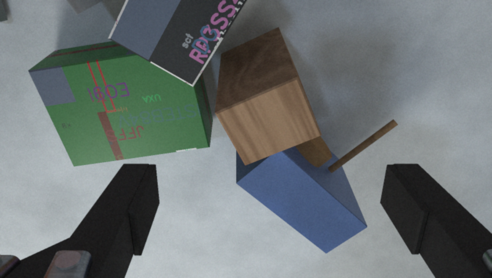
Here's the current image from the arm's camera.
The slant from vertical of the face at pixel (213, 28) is 90°.
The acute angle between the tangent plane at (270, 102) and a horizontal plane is 0°.
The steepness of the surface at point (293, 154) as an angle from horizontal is 90°.
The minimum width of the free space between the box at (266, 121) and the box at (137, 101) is 0.014 metres.
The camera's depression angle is 59°.
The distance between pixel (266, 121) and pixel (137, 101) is 0.084 metres.
